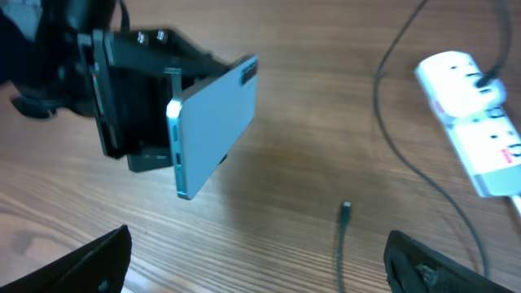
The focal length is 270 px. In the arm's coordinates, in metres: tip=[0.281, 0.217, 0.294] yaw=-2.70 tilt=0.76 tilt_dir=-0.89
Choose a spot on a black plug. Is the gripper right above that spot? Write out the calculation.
Black plug: pixel (488, 77)
Going straight down, the gripper lands at: (305, 232)
Gap right in the picture: about 0.230 m
Gap up in the picture: about 0.179 m
Picture right, in the arm's axes = (cos(yaw), sin(yaw)) = (cos(-2.70), sin(-2.70)) = (-0.904, -0.427)
Picture up, in the arm's axes = (-sin(yaw), cos(yaw)) = (0.427, -0.904)
Move = gap right * picture right + gap up * picture up = 0.230 * (-0.904, -0.427) + 0.179 * (0.427, -0.904) = (-0.131, -0.260) m
Target = tip + move = (0.281, 0.217) + (-0.131, -0.260) = (0.150, -0.043) m
Distance to move = sqrt((-0.131)^2 + (-0.260)^2) = 0.291 m
Lined up (within 0.02 m)? 0.291 >= 0.02, so no
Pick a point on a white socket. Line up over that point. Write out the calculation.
White socket: pixel (476, 122)
Going straight down, the gripper lands at: (305, 232)
Gap right in the picture: about 0.230 m
Gap up in the picture: about 0.139 m
Picture right, in the arm's axes = (cos(yaw), sin(yaw)) = (cos(-2.70), sin(-2.70)) = (-0.904, -0.427)
Picture up, in the arm's axes = (-sin(yaw), cos(yaw)) = (0.427, -0.904)
Move = gap right * picture right + gap up * picture up = 0.230 * (-0.904, -0.427) + 0.139 * (0.427, -0.904) = (-0.149, -0.224) m
Target = tip + move = (0.281, 0.217) + (-0.149, -0.224) = (0.132, -0.007) m
Distance to move = sqrt((-0.149)^2 + (-0.224)^2) = 0.269 m
Already lined up (within 0.02 m)? 0.269 >= 0.02, so no
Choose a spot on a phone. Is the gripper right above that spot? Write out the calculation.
Phone: pixel (216, 122)
Going straight down, the gripper lands at: (305, 232)
Gap right in the picture: about -0.044 m
Gap up in the picture: about 0.075 m
Picture right, in the arm's axes = (cos(yaw), sin(yaw)) = (cos(-2.70), sin(-2.70)) = (-0.904, -0.427)
Picture up, in the arm's axes = (-sin(yaw), cos(yaw)) = (0.427, -0.904)
Move = gap right * picture right + gap up * picture up = -0.044 * (-0.904, -0.427) + 0.075 * (0.427, -0.904) = (0.072, -0.049) m
Target = tip + move = (0.281, 0.217) + (0.072, -0.049) = (0.353, 0.168) m
Distance to move = sqrt(0.072^2 + (-0.049)^2) = 0.087 m
Lined up (within 0.02 m)? 0.087 >= 0.02, so no
